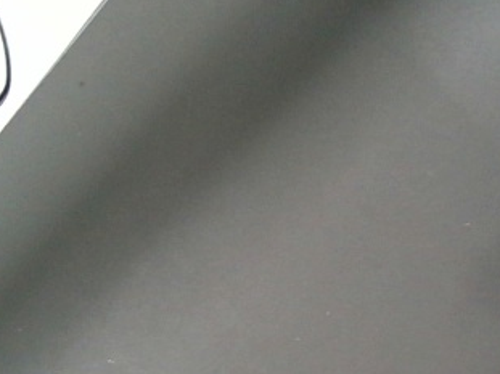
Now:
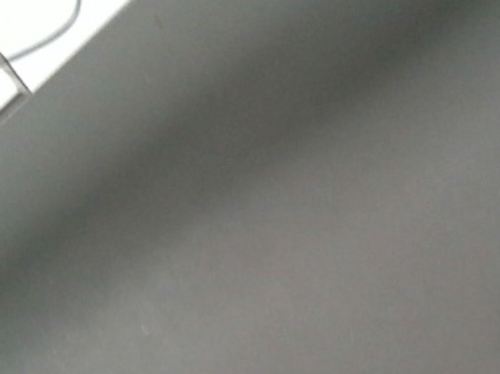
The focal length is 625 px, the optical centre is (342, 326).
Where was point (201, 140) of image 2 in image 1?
[136, 182]
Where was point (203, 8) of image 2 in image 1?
[119, 66]
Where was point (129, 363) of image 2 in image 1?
out of view
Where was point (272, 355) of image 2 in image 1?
[229, 367]
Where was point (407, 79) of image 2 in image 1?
[309, 102]
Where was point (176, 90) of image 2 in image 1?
[106, 141]
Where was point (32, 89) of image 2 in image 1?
out of view
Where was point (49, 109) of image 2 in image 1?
out of view
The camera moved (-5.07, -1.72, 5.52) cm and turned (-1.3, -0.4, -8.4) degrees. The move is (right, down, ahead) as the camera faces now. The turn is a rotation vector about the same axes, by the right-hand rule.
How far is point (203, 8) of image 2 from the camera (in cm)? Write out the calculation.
Match in image 1: (119, 66)
Lens distortion: small
Corrected for the turn = (119, 66) rotated by (1.3, 0.4, 8.4) degrees = (163, 20)
Shift in x = 163 - 203 = -40 px
Pixels from centre = 163 - 342 = -179 px
Depth = (focal length · move right - pixels from centre · move ahead) / shift = (625 · (-5.07) - (-179) · 5.52) / (-40) = (-3168.75 - (-988.08)) / (-40) = -2180.67 / (-40) = 54.5 cm
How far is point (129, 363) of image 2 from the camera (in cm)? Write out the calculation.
Match in image 1: out of view, so can't triangulate
Estimated depth ≈ 62.8 cm
